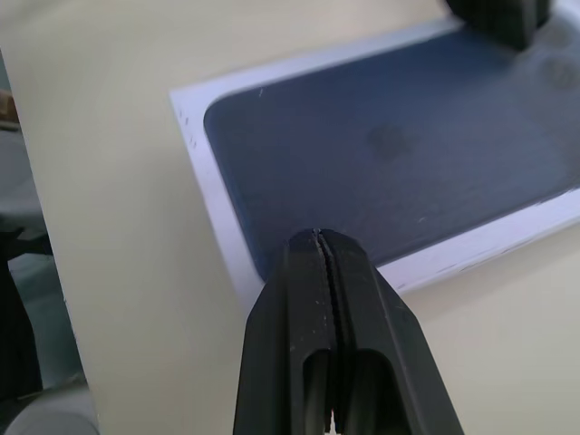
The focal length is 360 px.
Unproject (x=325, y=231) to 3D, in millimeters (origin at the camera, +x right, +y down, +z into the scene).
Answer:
(10, 3, 86)

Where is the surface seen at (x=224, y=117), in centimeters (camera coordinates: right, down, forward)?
(-2.1, -3.3, 11.9)

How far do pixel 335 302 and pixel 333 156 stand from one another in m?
0.061

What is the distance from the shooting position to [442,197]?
111mm

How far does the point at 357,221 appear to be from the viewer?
106mm

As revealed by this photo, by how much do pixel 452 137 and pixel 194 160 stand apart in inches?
3.38

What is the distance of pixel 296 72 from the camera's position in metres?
0.128

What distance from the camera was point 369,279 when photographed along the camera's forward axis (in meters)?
0.069

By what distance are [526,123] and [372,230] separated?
0.072 m

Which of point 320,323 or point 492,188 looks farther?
point 492,188

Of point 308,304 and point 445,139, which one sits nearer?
point 308,304

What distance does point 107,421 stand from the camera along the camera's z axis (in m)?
0.133

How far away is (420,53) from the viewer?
135 mm

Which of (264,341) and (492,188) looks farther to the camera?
(492,188)

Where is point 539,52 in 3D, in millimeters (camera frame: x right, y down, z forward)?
(100, -65, 139)

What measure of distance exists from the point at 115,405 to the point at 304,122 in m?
0.126

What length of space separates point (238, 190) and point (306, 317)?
5.7cm

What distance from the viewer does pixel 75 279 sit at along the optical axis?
155mm

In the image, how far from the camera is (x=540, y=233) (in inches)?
4.23

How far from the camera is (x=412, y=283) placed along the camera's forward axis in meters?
0.101

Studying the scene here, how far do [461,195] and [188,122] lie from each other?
0.091m
